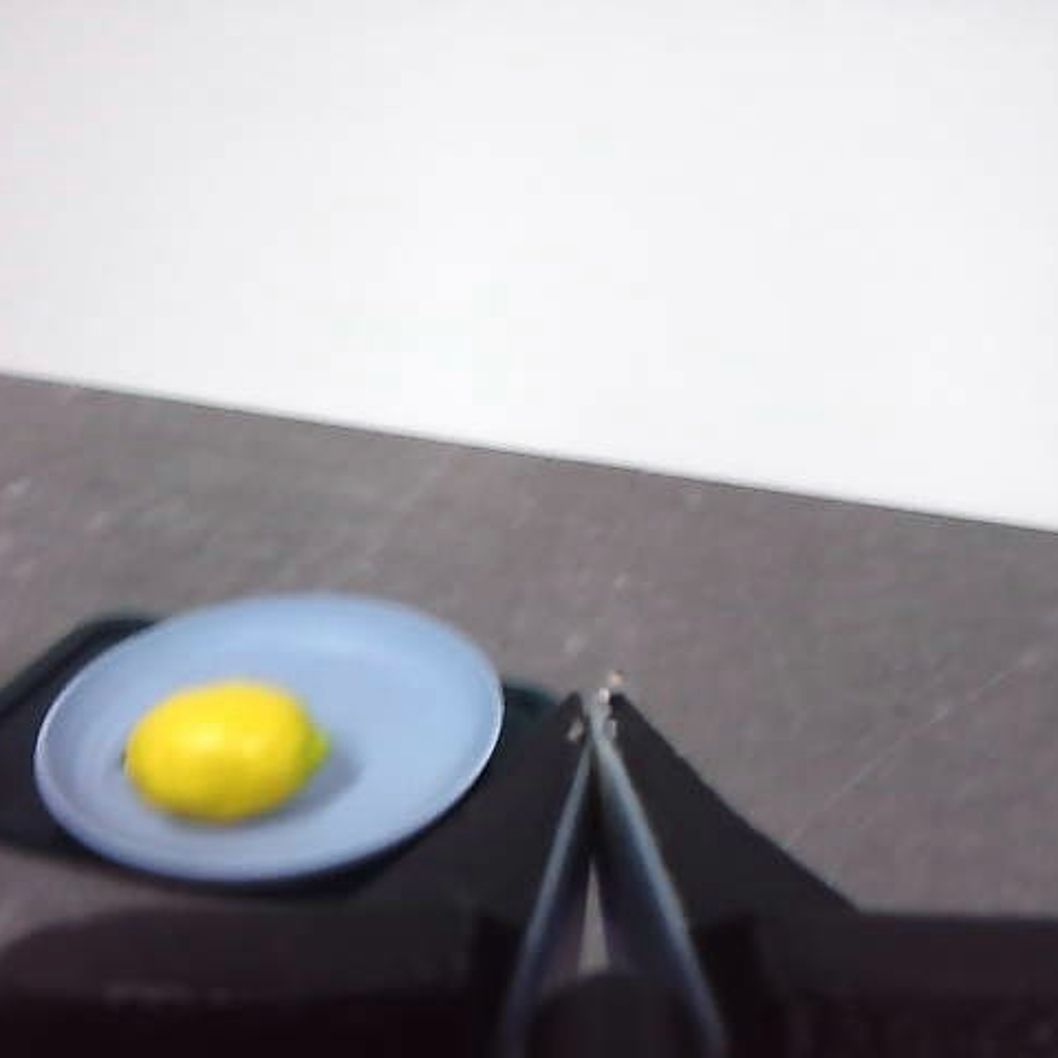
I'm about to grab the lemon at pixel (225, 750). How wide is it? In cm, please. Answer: 5.7
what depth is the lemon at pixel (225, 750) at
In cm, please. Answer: 40.3
